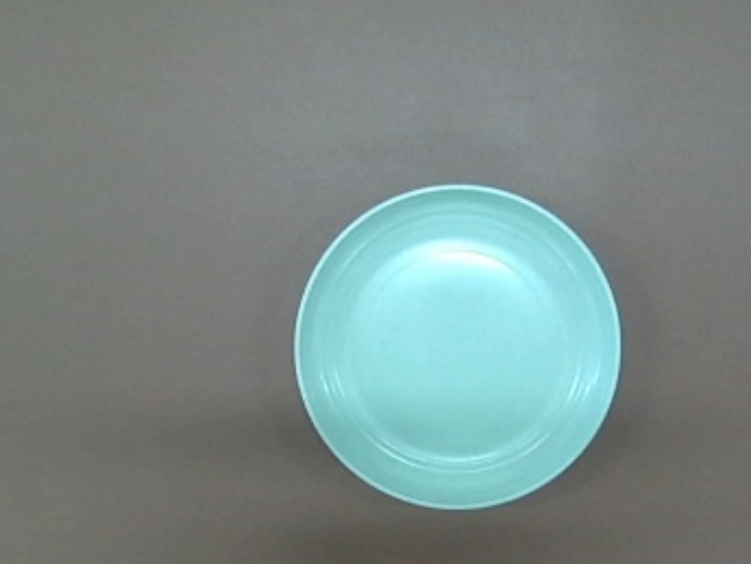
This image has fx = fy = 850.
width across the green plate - 20 centimeters
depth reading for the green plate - 53 centimeters
